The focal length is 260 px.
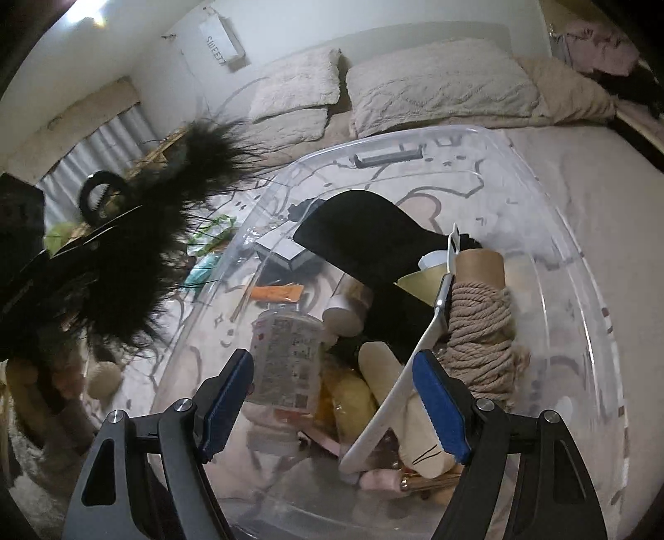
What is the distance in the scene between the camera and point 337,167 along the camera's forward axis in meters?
0.313

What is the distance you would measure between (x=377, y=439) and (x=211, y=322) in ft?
1.405

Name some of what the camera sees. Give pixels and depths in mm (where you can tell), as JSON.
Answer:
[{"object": "clear labelled bottle", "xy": [286, 353]}, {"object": "cardboard tube", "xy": [477, 332], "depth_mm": 153}, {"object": "clear plastic storage tub", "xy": [581, 291]}]

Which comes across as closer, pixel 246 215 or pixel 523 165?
pixel 523 165

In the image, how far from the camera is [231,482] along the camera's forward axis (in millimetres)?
259

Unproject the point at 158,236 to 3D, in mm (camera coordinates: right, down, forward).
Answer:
(-99, -28, 118)

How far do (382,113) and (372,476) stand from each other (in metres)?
0.870

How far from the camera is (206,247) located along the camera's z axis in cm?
58.5

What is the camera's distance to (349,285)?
304 mm

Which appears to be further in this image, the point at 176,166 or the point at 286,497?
the point at 286,497

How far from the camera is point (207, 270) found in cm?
52.1

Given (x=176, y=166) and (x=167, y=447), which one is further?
(x=176, y=166)

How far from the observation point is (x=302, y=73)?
2.434ft

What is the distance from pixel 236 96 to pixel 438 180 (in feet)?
3.872

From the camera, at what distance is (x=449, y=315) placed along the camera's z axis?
18.5 cm

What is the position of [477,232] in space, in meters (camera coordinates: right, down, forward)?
(0.237, -0.088, 0.372)

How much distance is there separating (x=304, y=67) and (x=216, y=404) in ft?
3.686

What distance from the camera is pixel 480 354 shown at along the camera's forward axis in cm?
14.7
